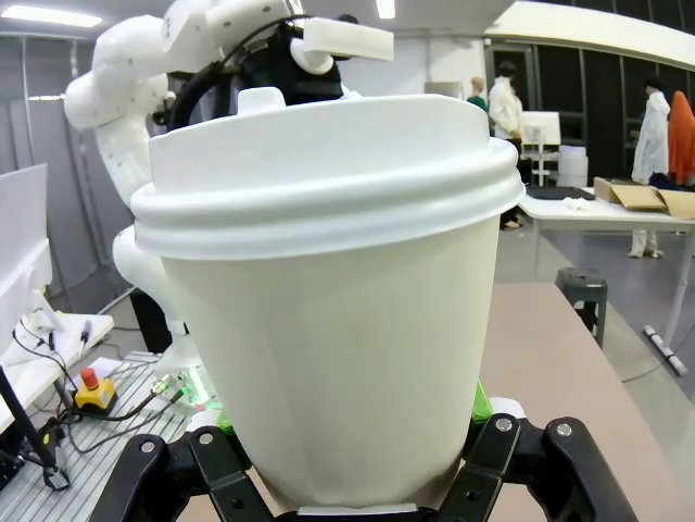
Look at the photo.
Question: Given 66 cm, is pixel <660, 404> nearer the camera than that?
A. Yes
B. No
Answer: B. No

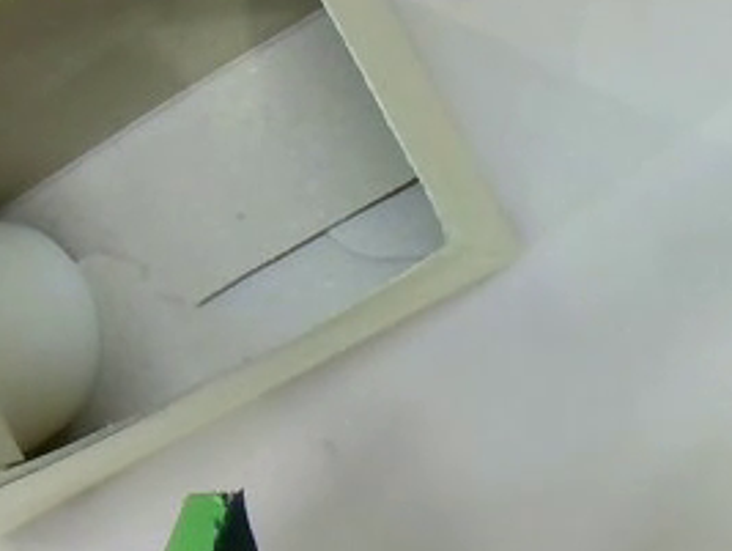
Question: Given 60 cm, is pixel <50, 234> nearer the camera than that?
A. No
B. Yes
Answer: B. Yes

